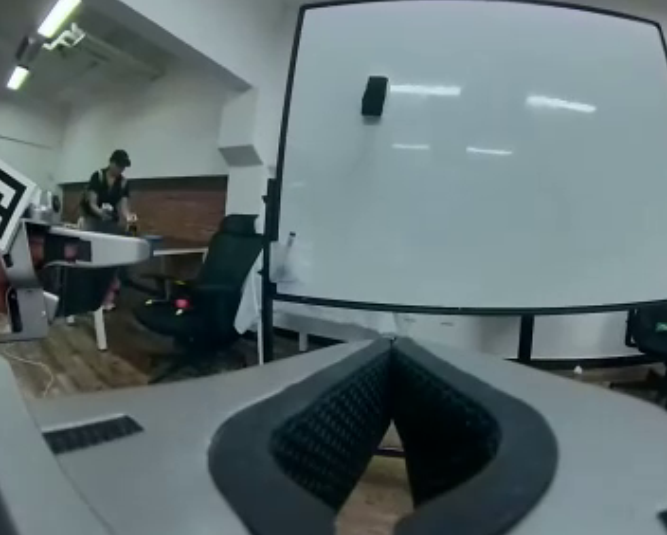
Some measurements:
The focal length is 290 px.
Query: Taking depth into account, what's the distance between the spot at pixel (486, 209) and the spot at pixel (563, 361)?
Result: around 187.1 cm
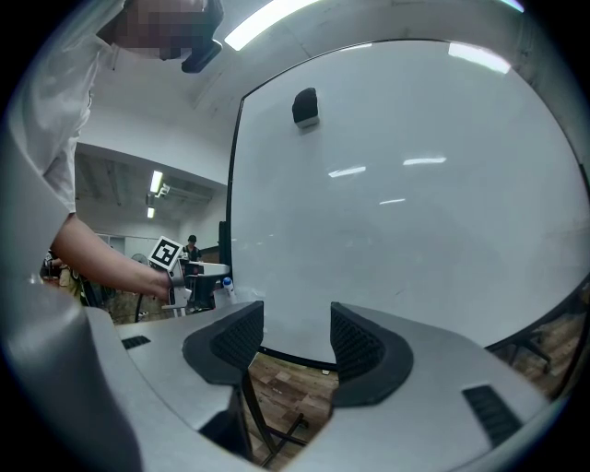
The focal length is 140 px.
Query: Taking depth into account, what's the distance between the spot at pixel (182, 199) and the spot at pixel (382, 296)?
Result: around 526.1 cm
